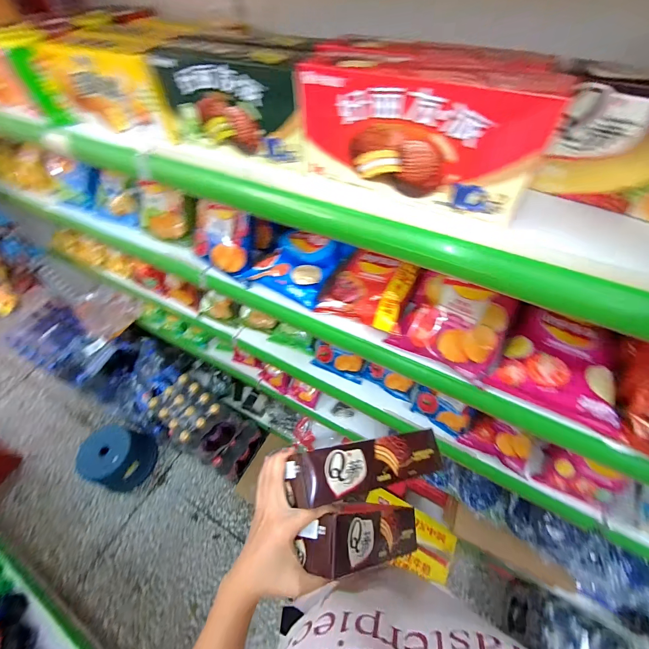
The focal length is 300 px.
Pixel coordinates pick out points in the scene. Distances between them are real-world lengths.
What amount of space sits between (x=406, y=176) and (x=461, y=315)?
233 millimetres

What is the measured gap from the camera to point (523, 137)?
25.3 centimetres

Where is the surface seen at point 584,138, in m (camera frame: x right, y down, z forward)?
(0.259, -0.186, 0.304)

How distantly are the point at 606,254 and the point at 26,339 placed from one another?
185.0 centimetres

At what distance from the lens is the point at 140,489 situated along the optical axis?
1.381 meters

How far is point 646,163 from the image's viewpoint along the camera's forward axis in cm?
29.3

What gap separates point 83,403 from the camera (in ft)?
5.453

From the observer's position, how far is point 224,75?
1.164 ft

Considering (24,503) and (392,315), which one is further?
(24,503)

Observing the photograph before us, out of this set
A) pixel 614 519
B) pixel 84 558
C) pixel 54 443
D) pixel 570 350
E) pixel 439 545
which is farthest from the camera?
pixel 54 443

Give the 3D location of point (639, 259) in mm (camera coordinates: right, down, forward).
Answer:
(339, -70, 328)

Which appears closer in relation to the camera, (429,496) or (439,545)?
(439,545)

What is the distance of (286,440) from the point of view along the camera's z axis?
1.331 meters

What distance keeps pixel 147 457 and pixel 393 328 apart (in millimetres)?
1435

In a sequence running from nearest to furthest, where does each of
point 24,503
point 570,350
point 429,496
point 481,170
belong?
point 481,170 < point 570,350 < point 429,496 < point 24,503

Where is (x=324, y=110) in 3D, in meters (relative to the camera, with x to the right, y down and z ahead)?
(0.000, -0.226, 0.322)

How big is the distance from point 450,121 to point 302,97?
0.161 meters

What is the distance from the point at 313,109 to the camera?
33.1 centimetres

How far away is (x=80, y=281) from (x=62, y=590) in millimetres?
1191

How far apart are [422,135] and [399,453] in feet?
1.237

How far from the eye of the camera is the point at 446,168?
299mm

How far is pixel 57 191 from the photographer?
0.802m

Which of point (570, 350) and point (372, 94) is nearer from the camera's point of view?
point (372, 94)
